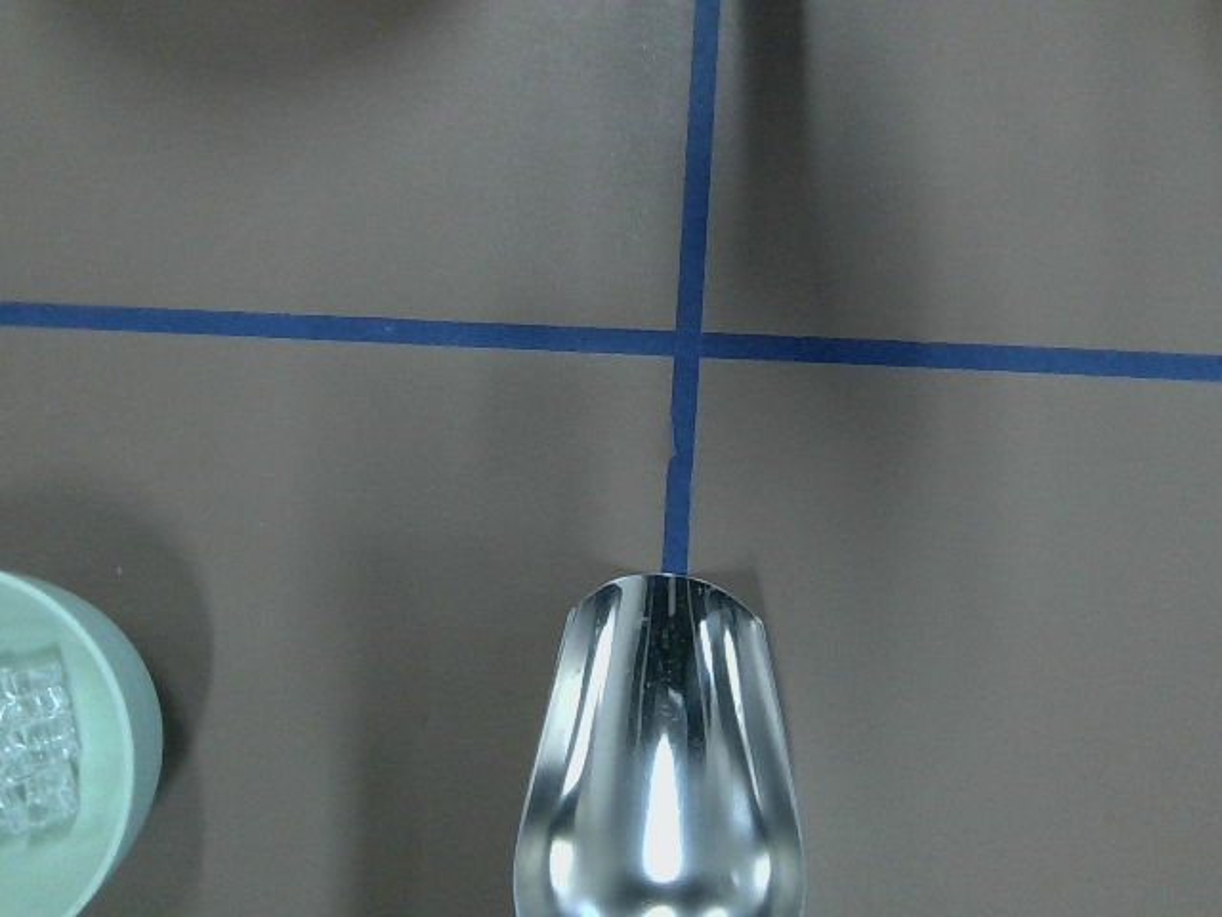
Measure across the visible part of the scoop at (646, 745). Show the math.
Real span ≈ 9.0 cm
Edge pixels: (539, 745), (787, 745)
Apparent span = 787 - 539 = 248 px
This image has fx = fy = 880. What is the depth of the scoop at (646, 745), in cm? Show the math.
Depth = focal length * real span / apparent span = 880 * 9.0 / 248 = 31.9 cm
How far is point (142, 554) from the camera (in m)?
0.357
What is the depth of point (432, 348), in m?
0.354
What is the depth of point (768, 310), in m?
0.346
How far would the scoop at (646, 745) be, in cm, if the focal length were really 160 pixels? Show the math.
Depth = focal length * real span / apparent span = 160 * 9.0 / 248 = 5.8 cm
